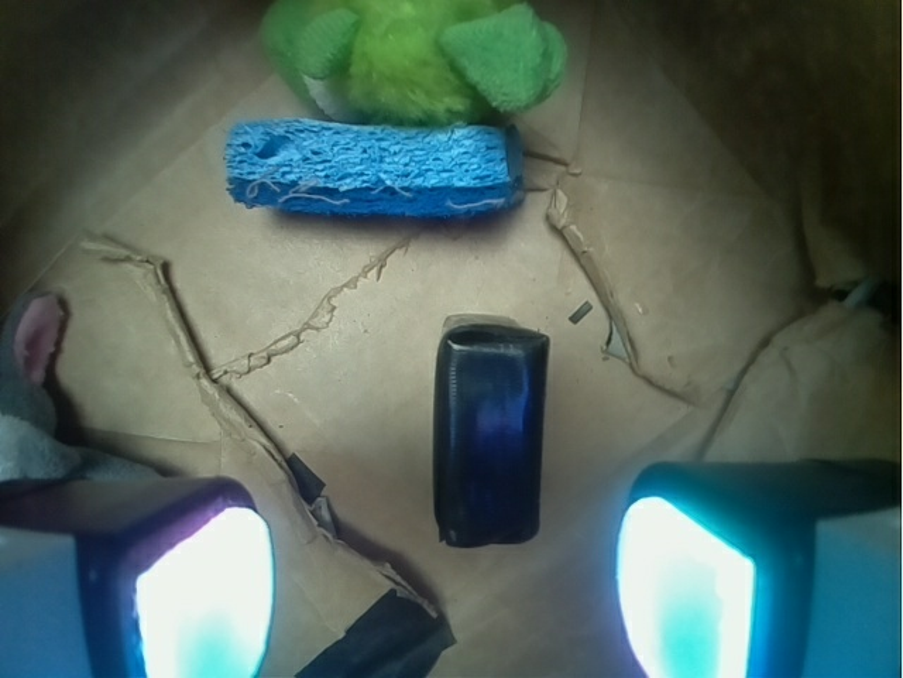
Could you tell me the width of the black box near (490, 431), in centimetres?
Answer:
2.3
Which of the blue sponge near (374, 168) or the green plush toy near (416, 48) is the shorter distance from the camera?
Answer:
green plush toy
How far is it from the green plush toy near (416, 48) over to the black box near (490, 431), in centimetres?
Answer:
7.6
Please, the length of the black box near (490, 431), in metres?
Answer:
0.048
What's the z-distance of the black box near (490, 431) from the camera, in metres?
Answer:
0.097
